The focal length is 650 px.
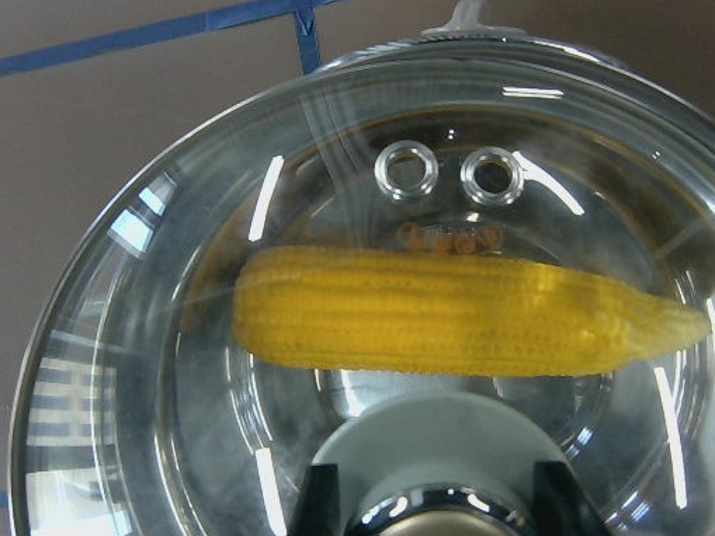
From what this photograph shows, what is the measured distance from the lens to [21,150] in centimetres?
35.9

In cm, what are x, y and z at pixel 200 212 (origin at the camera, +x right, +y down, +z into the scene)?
(-5.0, -1.8, 21.0)

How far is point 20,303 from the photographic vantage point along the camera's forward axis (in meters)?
0.37

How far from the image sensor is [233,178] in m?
0.21

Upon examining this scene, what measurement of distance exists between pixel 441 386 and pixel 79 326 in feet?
0.45

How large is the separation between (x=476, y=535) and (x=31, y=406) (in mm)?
139

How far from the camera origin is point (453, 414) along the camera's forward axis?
0.15 metres

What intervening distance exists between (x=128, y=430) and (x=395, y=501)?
0.388ft

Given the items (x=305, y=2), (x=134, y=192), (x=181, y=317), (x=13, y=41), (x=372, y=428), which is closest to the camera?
(x=372, y=428)

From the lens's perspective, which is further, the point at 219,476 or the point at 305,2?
the point at 305,2

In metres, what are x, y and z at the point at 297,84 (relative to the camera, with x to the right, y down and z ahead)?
(-0.018, -0.054, 0.191)

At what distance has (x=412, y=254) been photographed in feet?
0.79

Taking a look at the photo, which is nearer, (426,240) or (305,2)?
(426,240)

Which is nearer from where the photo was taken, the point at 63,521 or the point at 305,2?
the point at 63,521

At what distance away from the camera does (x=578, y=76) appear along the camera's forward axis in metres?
0.18

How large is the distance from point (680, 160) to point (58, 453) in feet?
0.67

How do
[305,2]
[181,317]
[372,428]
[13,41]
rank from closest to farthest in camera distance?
[372,428], [181,317], [305,2], [13,41]

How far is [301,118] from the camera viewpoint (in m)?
0.20

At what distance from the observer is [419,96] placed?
0.20m

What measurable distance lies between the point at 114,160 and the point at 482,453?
27.7 centimetres

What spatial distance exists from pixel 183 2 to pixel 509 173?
203mm

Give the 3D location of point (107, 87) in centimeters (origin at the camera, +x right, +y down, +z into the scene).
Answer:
(-13.1, -9.5, 34.6)

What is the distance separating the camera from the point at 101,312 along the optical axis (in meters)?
0.20
